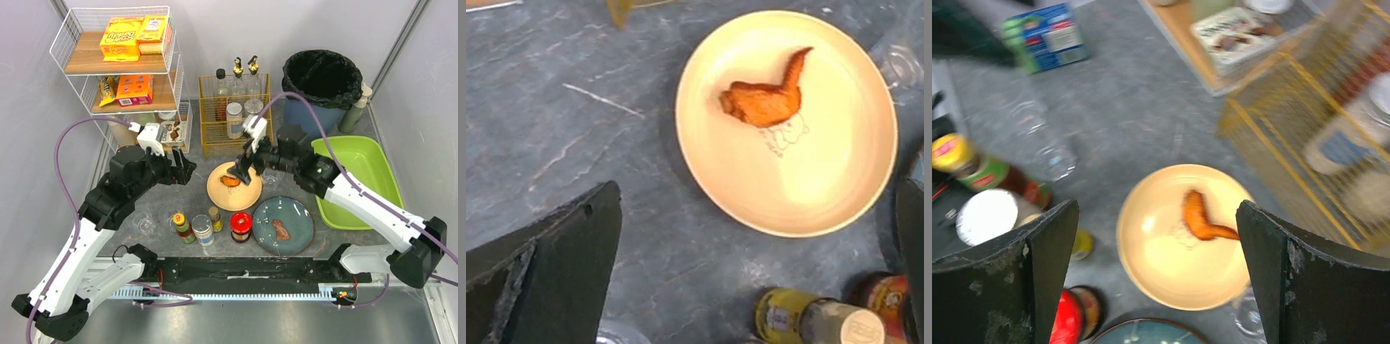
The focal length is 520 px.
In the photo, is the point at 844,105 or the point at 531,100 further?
the point at 844,105

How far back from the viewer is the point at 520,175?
41.8 centimetres

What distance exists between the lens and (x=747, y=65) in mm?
460

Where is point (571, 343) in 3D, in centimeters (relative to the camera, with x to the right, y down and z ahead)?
(-2.5, 3.6, 11.6)

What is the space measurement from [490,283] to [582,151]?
35.0cm

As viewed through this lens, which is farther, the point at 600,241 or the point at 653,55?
the point at 653,55

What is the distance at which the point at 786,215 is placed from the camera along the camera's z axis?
0.438m

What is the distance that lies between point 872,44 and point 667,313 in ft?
1.036

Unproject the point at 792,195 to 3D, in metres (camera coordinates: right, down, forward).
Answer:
(0.085, 0.020, 0.448)

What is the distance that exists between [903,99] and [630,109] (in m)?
0.256

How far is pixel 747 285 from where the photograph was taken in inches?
17.03

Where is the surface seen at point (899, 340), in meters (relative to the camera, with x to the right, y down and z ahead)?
(0.141, 0.116, 0.354)

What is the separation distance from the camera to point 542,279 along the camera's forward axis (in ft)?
0.330

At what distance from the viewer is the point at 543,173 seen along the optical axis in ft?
1.382

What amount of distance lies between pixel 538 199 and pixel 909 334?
0.284 meters

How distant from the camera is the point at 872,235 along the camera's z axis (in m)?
0.459

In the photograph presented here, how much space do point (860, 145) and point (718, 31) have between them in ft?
0.538

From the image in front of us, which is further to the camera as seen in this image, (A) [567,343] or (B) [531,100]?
(B) [531,100]

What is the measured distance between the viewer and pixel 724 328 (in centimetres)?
42.3

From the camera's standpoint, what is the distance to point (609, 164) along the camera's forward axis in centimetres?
43.1

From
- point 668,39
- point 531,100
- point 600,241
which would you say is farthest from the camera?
point 668,39

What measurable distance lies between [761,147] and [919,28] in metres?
0.176

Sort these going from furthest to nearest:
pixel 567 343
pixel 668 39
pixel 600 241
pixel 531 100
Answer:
pixel 668 39 > pixel 531 100 > pixel 600 241 > pixel 567 343
